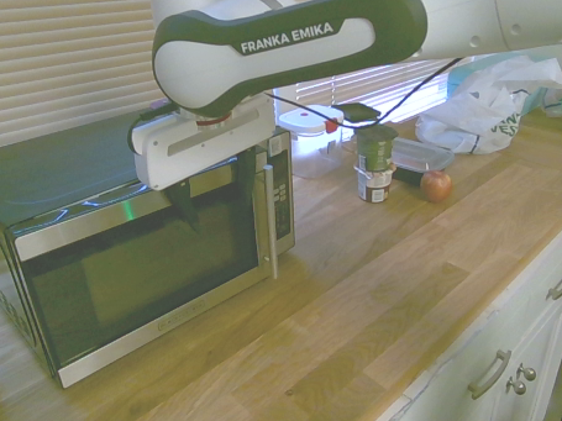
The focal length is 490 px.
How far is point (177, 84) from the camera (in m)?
0.44
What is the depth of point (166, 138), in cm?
57.1
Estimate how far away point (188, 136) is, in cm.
59.6
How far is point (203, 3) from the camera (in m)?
0.52
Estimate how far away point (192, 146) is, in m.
0.60
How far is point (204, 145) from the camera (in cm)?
61.6
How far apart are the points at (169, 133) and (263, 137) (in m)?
0.15
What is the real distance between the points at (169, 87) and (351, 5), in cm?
18.3
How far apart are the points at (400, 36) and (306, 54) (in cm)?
7.6
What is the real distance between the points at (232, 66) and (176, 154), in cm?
21.2
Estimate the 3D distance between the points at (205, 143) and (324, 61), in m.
0.28
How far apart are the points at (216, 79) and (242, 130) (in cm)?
23.1
